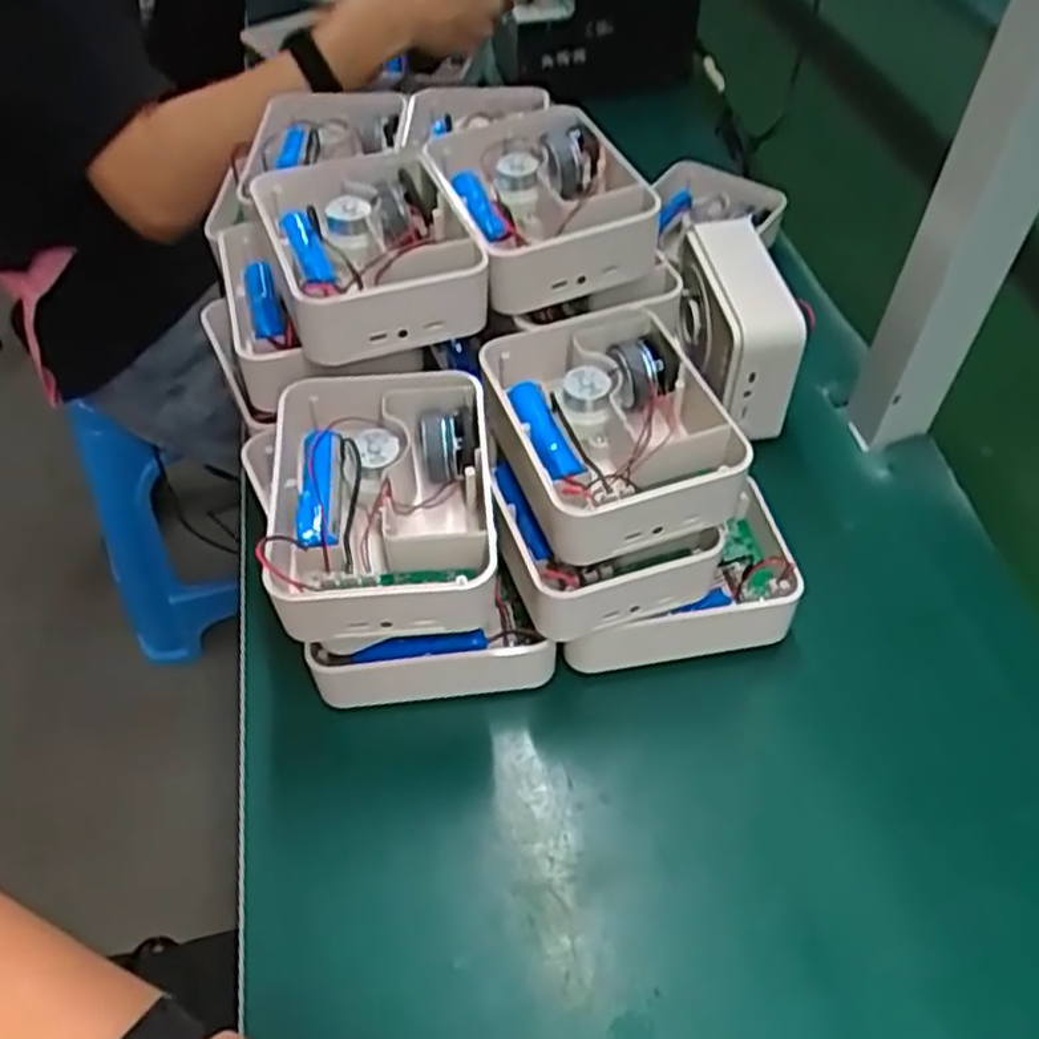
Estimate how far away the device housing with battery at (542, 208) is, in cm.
51.1
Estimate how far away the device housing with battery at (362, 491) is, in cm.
42.4
